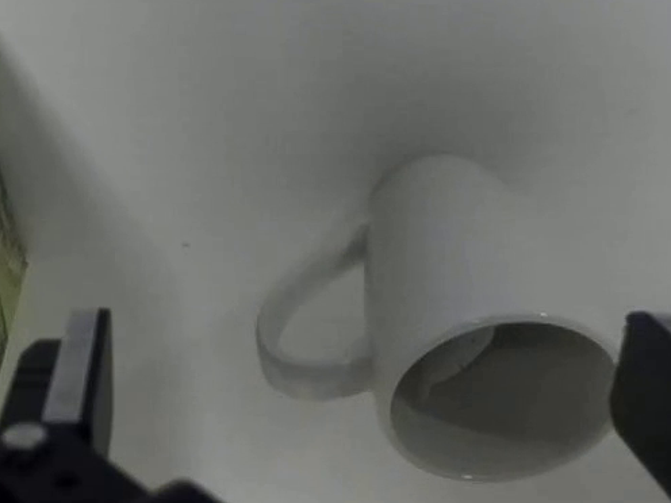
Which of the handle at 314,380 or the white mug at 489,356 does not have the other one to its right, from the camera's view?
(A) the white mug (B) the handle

A

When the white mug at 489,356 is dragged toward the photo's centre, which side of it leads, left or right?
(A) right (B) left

B

